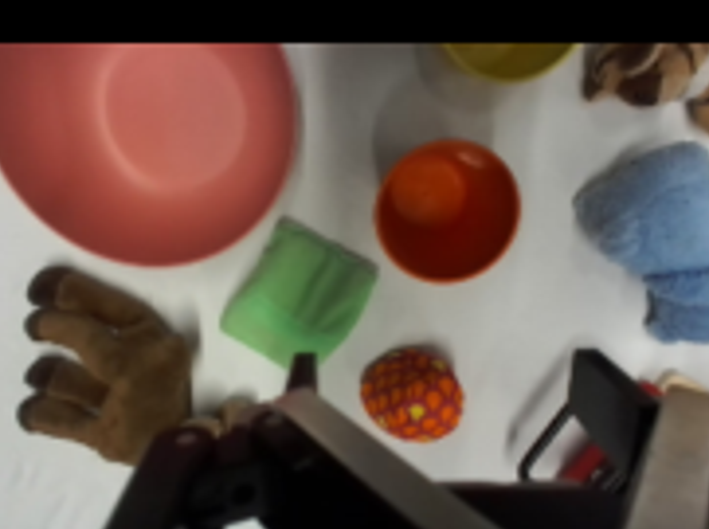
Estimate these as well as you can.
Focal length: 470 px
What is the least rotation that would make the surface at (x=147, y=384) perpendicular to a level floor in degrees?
64
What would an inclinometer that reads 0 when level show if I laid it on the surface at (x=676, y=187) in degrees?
23
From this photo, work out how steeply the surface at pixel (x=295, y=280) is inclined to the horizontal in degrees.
39
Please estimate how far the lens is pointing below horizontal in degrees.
75
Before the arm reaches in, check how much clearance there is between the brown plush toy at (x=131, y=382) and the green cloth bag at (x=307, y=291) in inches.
1
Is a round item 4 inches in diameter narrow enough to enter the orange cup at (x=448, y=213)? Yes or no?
no
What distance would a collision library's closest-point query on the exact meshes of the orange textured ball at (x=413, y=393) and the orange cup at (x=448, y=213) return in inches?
3
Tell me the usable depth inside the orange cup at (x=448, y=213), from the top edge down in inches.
3
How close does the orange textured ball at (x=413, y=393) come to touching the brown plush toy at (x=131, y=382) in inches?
5
